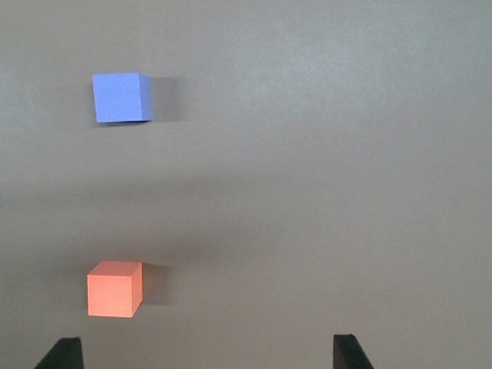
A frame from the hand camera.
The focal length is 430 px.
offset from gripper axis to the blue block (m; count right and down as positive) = [-0.13, -0.13]
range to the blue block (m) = 0.54
